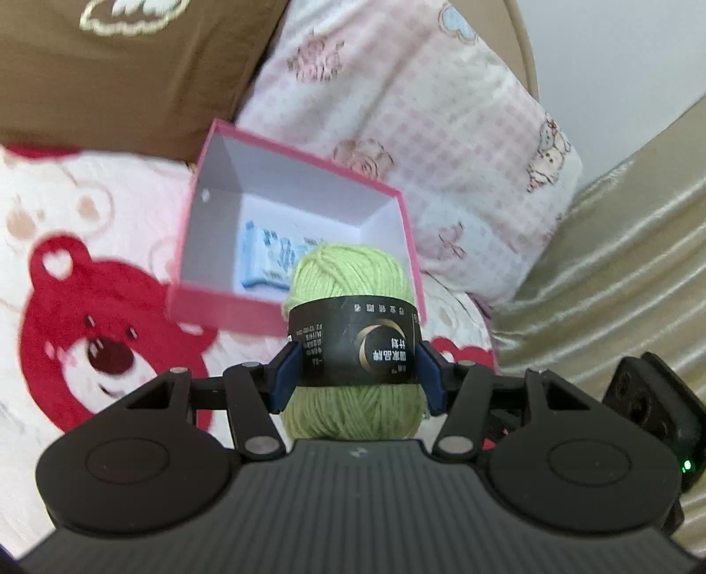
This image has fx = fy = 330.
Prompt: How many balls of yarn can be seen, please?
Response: There is one ball of yarn.

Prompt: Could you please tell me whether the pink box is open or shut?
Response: The pink box is open.

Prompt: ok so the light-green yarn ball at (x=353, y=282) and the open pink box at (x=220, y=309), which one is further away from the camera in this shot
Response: Farther: the open pink box

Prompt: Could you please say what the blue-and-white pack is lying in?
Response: The blue-and-white pack is lying in the pink box.

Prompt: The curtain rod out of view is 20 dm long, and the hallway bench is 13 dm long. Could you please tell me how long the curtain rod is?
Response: The curtain rod is 20 dm long.

